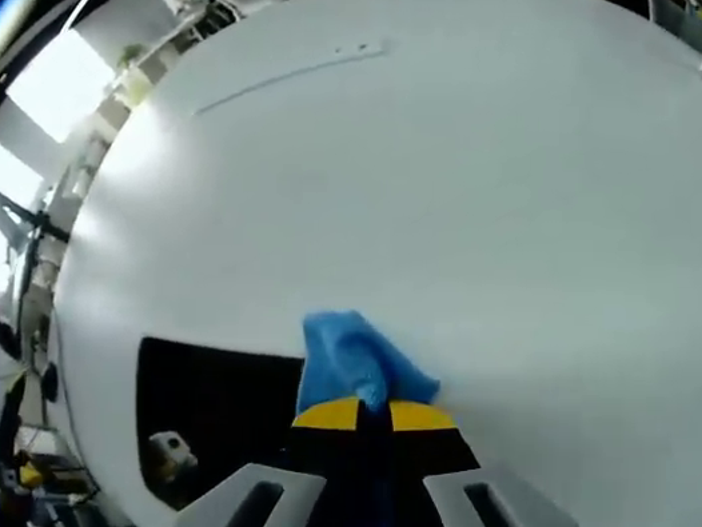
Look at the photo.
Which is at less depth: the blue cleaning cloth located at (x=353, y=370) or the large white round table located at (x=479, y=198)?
Comparing how far the blue cleaning cloth located at (x=353, y=370) and the large white round table located at (x=479, y=198) are from the camera, the nearer is the blue cleaning cloth.
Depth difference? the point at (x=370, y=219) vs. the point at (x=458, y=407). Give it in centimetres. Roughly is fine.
From the viewpoint, the point at (x=370, y=219) is farther than the point at (x=458, y=407) by approximately 6cm.
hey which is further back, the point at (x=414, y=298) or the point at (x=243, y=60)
Of the pair the point at (x=414, y=298) and the point at (x=243, y=60), the one farther out is the point at (x=243, y=60).
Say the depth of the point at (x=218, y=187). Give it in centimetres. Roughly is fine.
Measured from the camera, the point at (x=218, y=187) is 25cm away.
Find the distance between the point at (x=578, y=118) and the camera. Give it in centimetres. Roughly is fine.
The point at (x=578, y=118) lies at roughly 16cm from the camera.
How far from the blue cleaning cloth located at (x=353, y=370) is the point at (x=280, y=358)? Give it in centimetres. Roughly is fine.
The vector from the point at (x=280, y=358) to the blue cleaning cloth located at (x=353, y=370) has a length of 7cm.
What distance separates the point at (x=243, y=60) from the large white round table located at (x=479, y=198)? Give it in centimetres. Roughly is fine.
From the point at (x=243, y=60) to the large white round table located at (x=479, y=198) it is 48cm.
